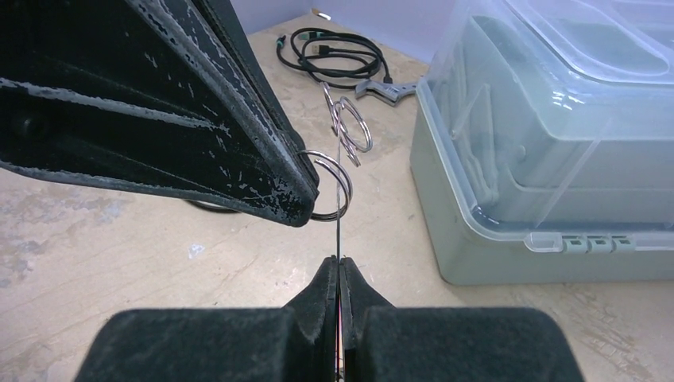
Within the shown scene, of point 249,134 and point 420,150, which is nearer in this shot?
point 249,134

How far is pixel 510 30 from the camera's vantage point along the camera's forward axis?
0.242 meters

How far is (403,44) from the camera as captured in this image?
691 millimetres

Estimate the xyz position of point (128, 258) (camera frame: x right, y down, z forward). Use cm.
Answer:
(-20.9, 6.1, 33.2)

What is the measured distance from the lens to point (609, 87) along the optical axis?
0.196 meters

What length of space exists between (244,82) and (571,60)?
0.699 feet

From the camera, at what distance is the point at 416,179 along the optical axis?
1.351ft

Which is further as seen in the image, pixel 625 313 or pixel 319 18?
pixel 319 18

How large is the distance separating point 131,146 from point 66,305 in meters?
0.300

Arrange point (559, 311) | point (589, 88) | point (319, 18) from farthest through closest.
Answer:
point (319, 18)
point (559, 311)
point (589, 88)

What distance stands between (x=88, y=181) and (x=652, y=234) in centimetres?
34.5

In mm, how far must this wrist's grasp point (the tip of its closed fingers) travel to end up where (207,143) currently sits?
80

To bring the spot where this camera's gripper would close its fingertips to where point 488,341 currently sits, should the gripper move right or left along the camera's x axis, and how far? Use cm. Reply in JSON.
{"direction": "right", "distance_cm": 1.6}

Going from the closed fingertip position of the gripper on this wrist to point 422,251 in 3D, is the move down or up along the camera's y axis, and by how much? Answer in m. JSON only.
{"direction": "down", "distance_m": 0.033}

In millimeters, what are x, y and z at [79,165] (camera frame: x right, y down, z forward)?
(-68, -8, 87)

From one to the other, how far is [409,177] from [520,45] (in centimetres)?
22.6

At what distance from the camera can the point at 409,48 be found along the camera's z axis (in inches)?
26.96

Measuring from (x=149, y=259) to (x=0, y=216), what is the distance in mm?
168

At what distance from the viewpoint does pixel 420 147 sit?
386 millimetres

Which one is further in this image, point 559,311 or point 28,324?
point 559,311

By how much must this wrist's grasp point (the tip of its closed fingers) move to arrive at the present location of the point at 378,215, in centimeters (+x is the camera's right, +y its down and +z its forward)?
(4.2, -0.4, 24.6)

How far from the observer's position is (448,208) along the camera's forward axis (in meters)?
0.304

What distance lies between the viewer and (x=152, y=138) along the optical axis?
8.6 cm

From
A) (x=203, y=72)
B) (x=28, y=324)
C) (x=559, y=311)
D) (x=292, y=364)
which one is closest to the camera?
(x=292, y=364)

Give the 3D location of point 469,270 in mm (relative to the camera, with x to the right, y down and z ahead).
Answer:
(111, 66, 304)

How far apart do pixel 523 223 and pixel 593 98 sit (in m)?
0.091

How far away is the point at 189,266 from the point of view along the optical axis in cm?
33.1
